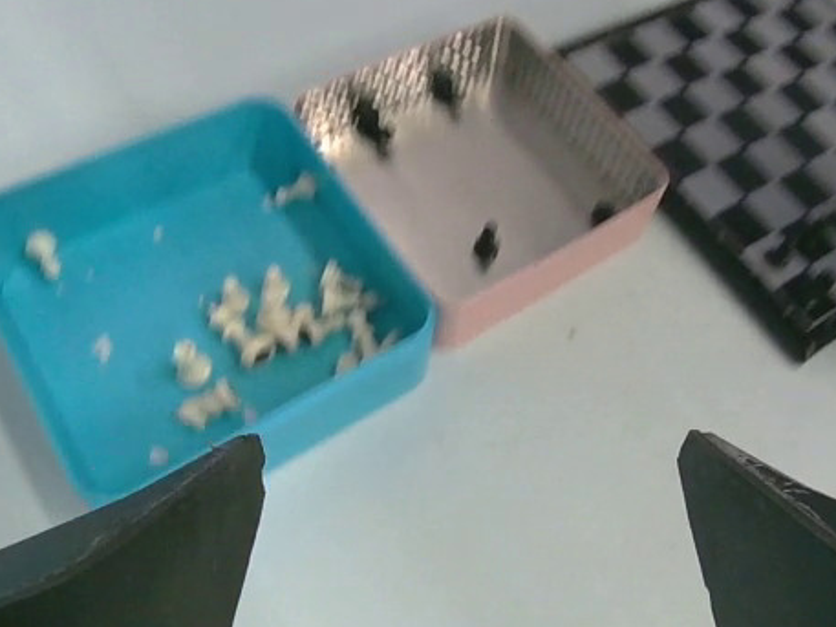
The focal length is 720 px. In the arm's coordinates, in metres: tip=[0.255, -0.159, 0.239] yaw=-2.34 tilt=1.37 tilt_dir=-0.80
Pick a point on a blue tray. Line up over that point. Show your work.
Blue tray: pixel (160, 216)
Where the gripper would land: (422, 612)
Offset right in the image ≈ -0.165 m
Offset up in the image ≈ 0.223 m
Image right, in the arm's axes = (cos(yaw), sin(yaw)) = (cos(-2.34), sin(-2.34)) = (-0.696, -0.718)
Image up, in the arm's axes = (-sin(yaw), cos(yaw)) = (0.718, -0.696)
Move = offset right · image right + offset up · image up = -0.165 · (-0.696, -0.718) + 0.223 · (0.718, -0.696) = (0.275, -0.037) m
Target = tip + move = (0.255, -0.159) + (0.275, -0.037) = (0.530, -0.196) m
Distance to move = √(0.275² + (-0.037)²) = 0.277 m
Already lined up (within 0.02 m)? 0.277 ≥ 0.02, so no
